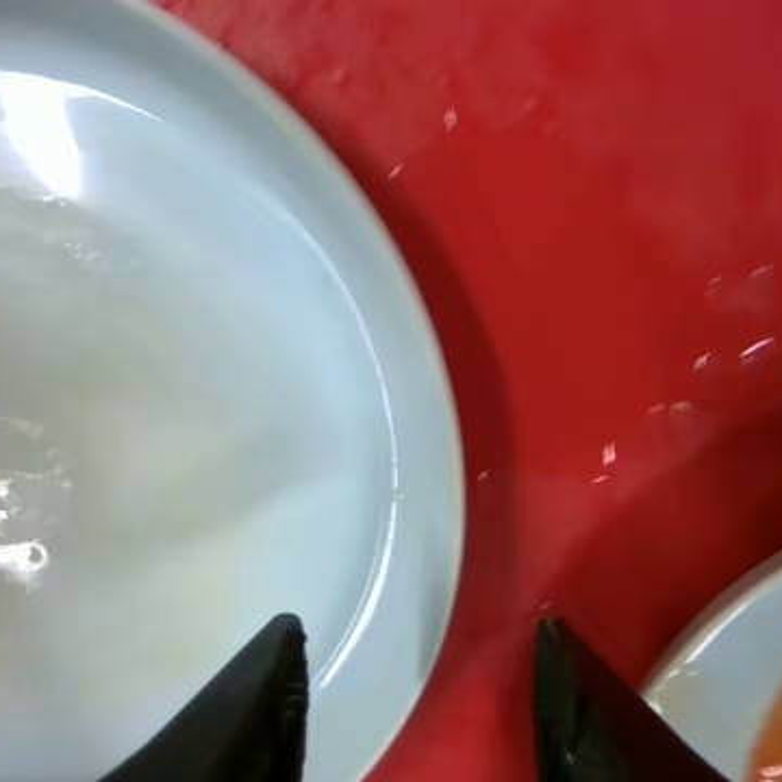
How far into the scene is the plate near column 74, row 305, counting from the camera? I need it in m.
Answer: About 0.136 m
You're looking through the wrist camera. How would you move to aim straight at the plate near column 74, row 305? I need it in m.
Answer: 0.067 m to the left, then 0.029 m up
